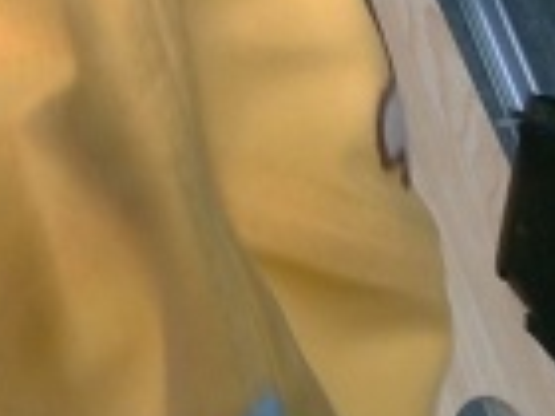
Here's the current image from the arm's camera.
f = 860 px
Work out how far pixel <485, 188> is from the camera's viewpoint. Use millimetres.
I'd say 510 mm.
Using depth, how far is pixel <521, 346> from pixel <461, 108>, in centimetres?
Roughly 13.4 cm.
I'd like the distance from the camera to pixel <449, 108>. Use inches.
20.1 in.
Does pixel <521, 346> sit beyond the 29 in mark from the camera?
No
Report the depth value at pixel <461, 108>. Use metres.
It's roughly 0.515 m from the lens.
